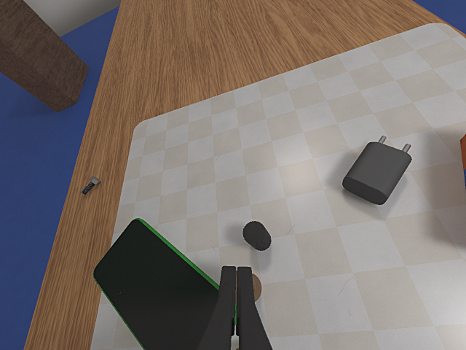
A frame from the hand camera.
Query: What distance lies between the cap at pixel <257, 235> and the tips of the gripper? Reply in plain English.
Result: The distance from the fingertips to the cap at pixel <257, 235> is 3.4 cm.
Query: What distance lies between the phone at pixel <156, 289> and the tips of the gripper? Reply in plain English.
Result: The distance from the fingertips to the phone at pixel <156, 289> is 9.5 cm.
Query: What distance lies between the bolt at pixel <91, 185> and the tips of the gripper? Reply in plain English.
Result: The distance from the fingertips to the bolt at pixel <91, 185> is 25.5 cm.
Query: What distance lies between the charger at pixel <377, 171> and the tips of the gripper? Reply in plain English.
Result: The distance from the fingertips to the charger at pixel <377, 171> is 13.4 cm.
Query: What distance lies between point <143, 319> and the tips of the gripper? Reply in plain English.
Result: The distance from the fingertips to point <143, 319> is 10.8 cm.
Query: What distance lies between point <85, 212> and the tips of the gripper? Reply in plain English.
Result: The distance from the fingertips to point <85, 212> is 24.4 cm.
